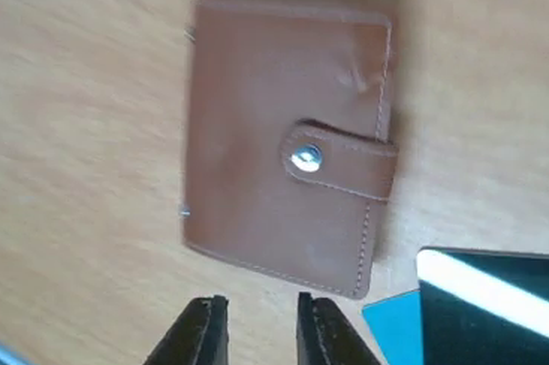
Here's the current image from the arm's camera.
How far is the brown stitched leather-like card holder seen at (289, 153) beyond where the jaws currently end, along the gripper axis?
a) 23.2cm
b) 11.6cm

b

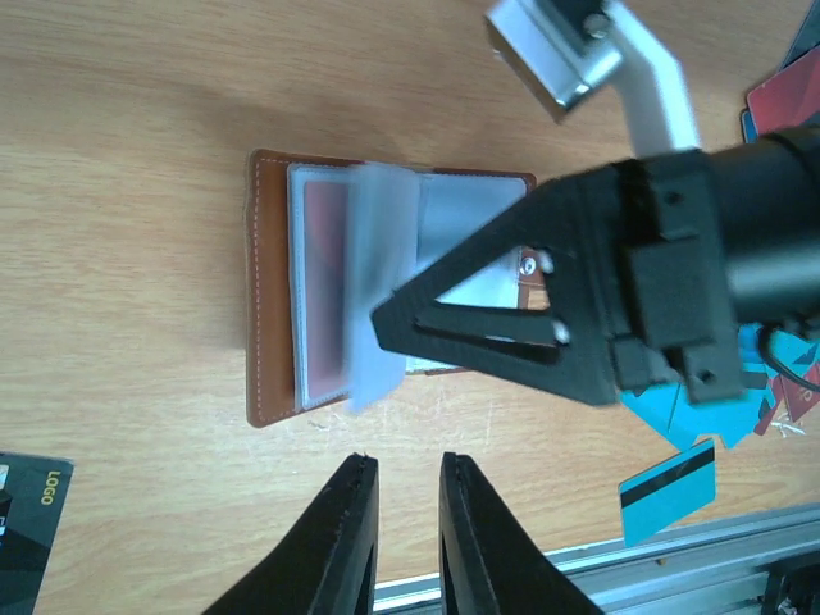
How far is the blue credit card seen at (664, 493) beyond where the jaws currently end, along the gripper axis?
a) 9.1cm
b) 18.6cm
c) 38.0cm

b

